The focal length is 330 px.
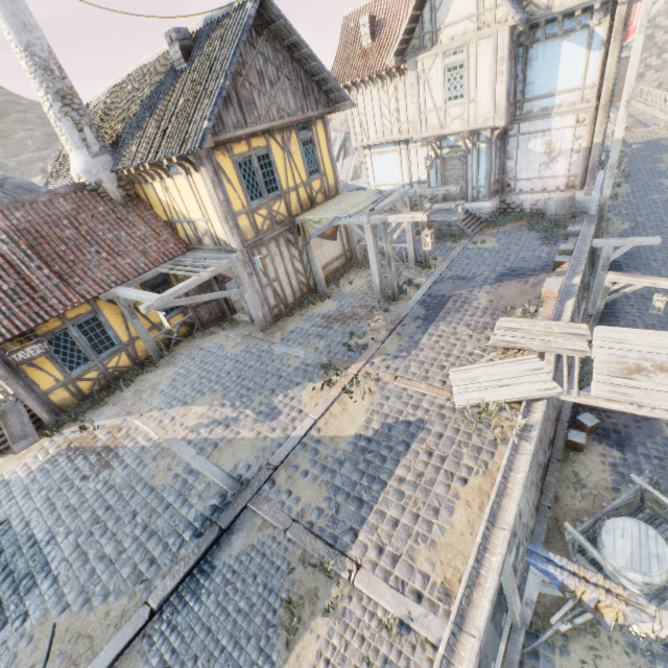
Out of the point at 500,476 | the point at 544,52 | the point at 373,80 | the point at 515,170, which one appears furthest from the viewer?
the point at 373,80

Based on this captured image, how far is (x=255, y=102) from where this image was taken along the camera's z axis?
9.77 meters

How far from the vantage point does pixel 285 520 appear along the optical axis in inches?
240

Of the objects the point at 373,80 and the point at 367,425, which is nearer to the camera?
the point at 367,425

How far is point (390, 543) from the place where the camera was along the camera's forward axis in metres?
5.40

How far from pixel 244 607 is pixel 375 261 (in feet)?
30.9

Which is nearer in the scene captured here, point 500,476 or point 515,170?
point 500,476

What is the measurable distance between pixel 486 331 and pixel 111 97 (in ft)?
55.7

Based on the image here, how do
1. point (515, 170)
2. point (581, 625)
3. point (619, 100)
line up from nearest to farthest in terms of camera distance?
1. point (581, 625)
2. point (515, 170)
3. point (619, 100)

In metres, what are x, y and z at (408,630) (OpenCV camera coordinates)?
(1.00, 3.99, 4.49)

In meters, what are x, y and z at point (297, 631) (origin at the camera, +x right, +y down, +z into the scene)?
(-0.51, 4.23, 4.75)

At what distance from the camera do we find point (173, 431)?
8711 millimetres

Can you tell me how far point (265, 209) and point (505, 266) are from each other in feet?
28.5

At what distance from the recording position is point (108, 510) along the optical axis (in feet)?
23.4

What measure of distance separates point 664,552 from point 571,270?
7964 mm

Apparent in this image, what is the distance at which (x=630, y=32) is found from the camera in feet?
107

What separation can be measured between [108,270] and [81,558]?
7.82 metres

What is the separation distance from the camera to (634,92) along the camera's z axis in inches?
1368

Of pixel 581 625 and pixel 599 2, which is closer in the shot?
pixel 581 625

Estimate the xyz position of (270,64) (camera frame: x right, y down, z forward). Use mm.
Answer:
(-1883, -8047, 9961)

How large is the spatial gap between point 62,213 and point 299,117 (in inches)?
323

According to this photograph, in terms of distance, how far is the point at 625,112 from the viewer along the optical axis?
11852mm

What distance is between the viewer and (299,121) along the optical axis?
1147 centimetres
